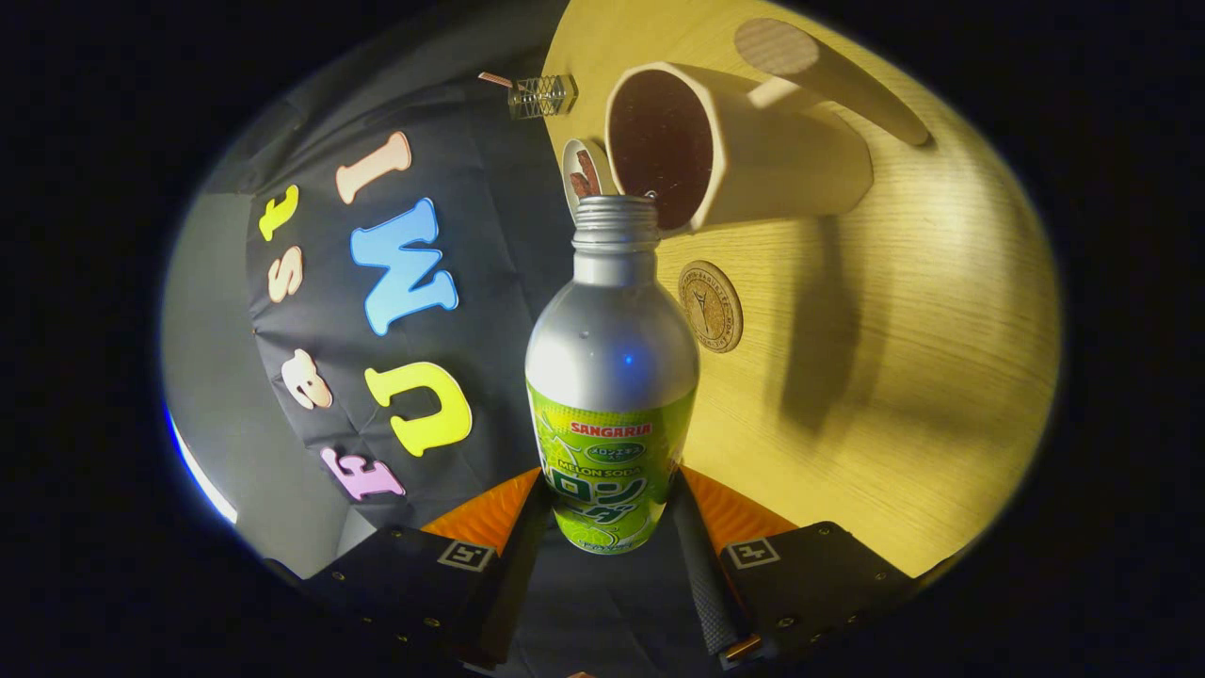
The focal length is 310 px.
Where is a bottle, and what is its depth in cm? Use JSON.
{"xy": [613, 351], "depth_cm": 8.5}
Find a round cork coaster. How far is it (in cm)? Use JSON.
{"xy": [709, 298], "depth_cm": 27.2}
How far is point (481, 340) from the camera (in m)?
0.741
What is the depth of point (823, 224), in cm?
12.5
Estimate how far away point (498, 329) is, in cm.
74.2
